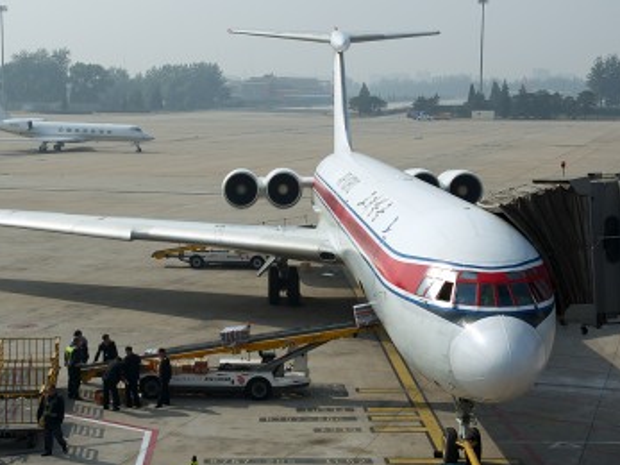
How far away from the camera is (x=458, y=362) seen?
15528 mm

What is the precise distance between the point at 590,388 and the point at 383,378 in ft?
14.3

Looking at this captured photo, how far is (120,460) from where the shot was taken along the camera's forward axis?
18.3m

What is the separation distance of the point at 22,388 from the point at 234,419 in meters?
4.14

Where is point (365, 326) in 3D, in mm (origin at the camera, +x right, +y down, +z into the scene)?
(1091, 1850, 21451)

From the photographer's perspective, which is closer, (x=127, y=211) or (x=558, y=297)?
(x=558, y=297)

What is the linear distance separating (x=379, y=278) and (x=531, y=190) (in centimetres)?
360

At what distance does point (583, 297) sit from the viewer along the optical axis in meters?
18.1

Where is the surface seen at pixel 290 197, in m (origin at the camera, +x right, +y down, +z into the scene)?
(-0.63, -1.11, 34.75)

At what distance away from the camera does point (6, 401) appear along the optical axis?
66.4ft

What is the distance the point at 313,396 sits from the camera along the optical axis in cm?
2236

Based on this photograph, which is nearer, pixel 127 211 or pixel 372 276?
pixel 372 276

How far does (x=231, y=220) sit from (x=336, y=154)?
12534mm

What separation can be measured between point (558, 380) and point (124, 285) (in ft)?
50.2

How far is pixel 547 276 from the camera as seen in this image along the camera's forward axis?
16841 mm

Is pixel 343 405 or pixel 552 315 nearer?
pixel 552 315

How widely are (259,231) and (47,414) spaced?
1238 cm

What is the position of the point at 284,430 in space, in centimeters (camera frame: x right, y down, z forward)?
(-46, 364, 2000)

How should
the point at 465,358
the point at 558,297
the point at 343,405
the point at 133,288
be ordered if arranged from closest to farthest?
the point at 465,358 < the point at 558,297 < the point at 343,405 < the point at 133,288

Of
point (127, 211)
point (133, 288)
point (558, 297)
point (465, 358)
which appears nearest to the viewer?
point (465, 358)

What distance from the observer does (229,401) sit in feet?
72.5

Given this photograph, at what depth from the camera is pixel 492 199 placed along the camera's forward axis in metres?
22.5

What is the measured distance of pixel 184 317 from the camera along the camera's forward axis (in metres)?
29.4
